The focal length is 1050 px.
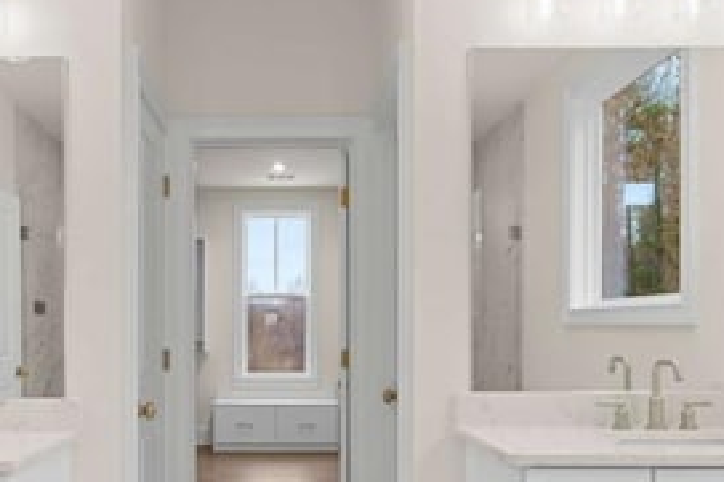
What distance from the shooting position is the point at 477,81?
10.7 feet

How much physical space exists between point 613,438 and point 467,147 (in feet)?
3.17

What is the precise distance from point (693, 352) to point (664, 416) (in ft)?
0.77

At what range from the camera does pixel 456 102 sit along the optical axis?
3.27m

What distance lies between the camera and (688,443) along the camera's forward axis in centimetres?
291

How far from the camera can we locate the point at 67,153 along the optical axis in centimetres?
316

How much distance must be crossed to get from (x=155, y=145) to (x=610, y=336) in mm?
1853

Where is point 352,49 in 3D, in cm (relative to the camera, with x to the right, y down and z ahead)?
(-5, -79, 449)

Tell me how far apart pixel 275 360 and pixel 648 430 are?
7.22m

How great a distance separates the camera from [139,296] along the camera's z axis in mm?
3402

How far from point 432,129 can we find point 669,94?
72 centimetres

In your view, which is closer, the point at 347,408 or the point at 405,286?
the point at 405,286

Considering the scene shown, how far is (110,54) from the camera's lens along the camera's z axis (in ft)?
10.5

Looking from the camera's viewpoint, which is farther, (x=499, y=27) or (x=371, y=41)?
(x=371, y=41)

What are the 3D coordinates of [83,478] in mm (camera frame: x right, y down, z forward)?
(-844, 718, 3092)

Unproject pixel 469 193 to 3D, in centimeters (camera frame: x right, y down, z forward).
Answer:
(32, -14, 324)

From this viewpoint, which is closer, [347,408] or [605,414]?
[605,414]

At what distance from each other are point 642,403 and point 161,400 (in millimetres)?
1897

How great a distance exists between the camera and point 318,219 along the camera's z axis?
1024 cm

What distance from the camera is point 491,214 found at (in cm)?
326

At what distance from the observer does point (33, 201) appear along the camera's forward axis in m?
3.13
